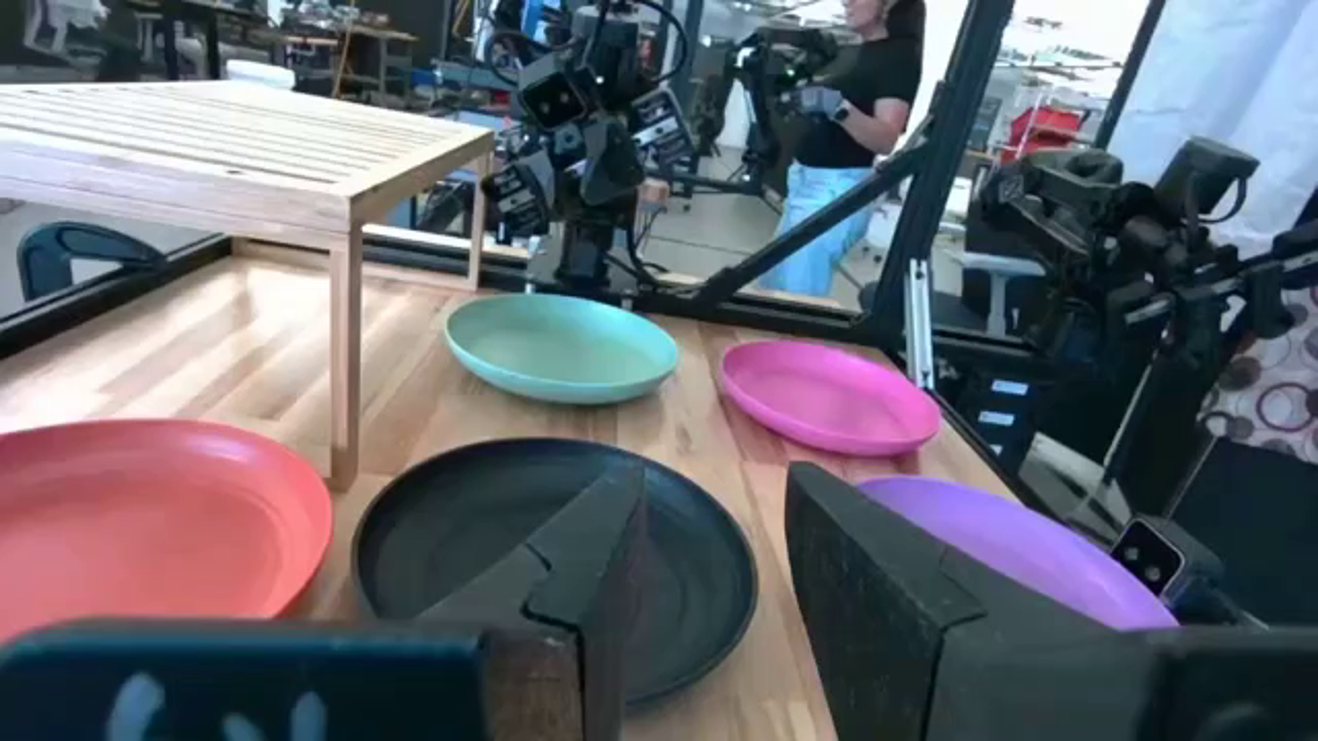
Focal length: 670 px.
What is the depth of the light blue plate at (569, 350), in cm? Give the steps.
Real span: about 19.1 cm
Edges: (445, 333), (673, 365)
Span in the image = sqrt((673 - 445)^2 + (365 - 333)^2) = 230 px
Depth = focal length * real span / span in the image = 670 * 19.1 / 230 = 55.6 cm
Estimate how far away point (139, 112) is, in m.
0.408
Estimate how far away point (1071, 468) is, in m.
2.937
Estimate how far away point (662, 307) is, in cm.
77.9
